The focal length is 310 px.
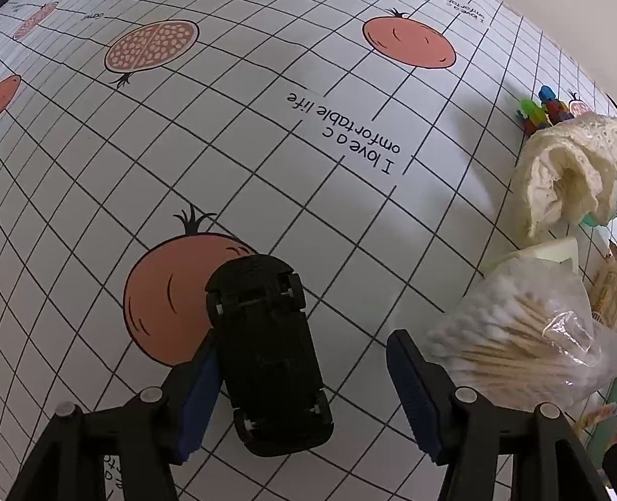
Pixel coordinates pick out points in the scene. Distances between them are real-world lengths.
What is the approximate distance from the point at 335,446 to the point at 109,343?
4.30 inches

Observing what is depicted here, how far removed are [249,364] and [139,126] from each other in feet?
0.422

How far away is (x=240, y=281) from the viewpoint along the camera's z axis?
0.347 ft

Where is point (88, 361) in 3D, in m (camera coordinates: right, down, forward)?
(-0.101, 0.051, 0.108)

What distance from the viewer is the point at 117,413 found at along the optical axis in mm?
60

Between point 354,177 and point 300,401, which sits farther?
point 354,177

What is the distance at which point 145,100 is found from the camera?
5.38 inches

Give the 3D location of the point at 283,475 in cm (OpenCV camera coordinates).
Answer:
(-1.0, 9.7, 10.7)

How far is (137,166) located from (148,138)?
1.6 centimetres

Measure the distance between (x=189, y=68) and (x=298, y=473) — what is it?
214 millimetres

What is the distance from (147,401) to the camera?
0.217 feet

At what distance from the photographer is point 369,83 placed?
0.510ft

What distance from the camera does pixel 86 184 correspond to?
0.124 metres

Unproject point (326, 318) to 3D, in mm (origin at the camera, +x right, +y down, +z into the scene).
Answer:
(7, 28, 126)

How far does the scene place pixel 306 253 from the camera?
13.0 centimetres

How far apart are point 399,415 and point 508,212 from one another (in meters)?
0.128

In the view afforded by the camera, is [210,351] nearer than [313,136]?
Yes

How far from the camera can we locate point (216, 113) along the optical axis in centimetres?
13.9

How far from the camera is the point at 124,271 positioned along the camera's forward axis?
12.0 centimetres

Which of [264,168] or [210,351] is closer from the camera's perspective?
[210,351]

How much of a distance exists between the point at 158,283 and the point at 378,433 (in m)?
0.117
